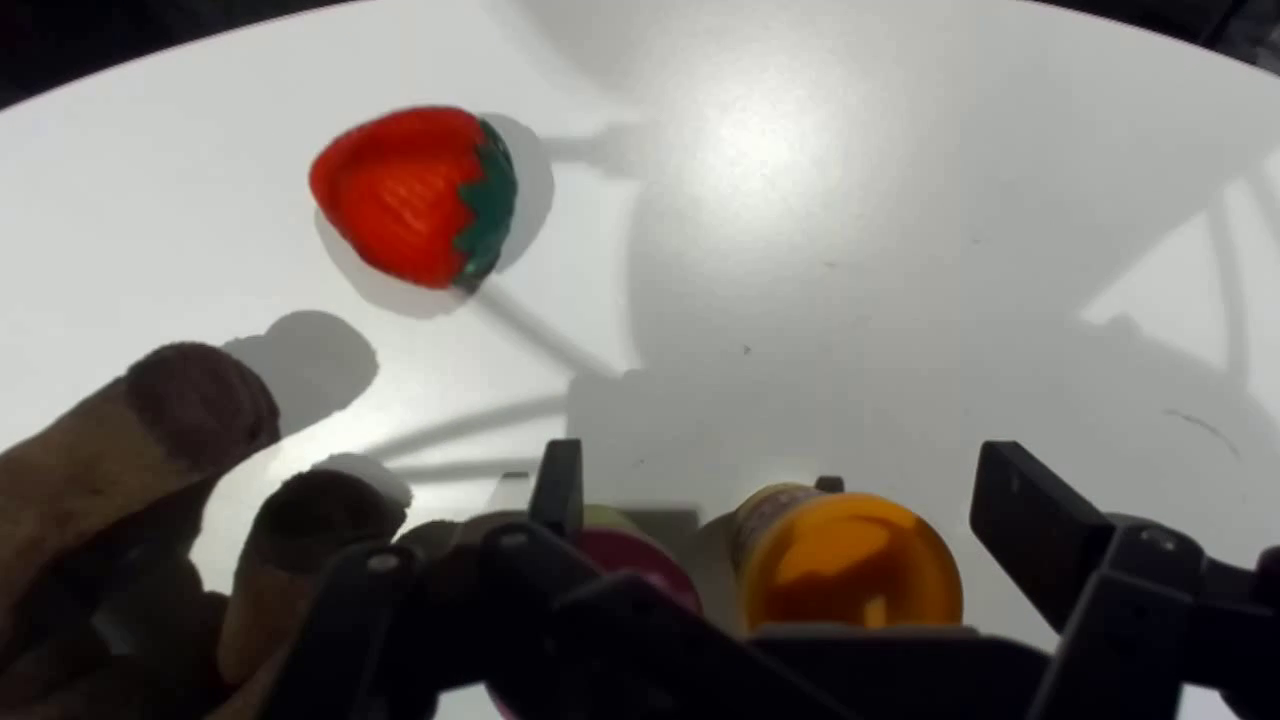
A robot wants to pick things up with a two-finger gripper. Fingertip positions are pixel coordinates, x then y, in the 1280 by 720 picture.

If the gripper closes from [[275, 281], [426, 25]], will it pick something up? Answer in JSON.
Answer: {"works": false, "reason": "slips"}

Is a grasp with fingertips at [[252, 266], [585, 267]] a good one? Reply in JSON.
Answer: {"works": false, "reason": "blocked"}

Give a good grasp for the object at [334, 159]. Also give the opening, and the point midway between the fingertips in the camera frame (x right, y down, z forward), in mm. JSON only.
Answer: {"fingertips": [[360, 303], [513, 95]], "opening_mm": 70, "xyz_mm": [-56, -45, 200]}

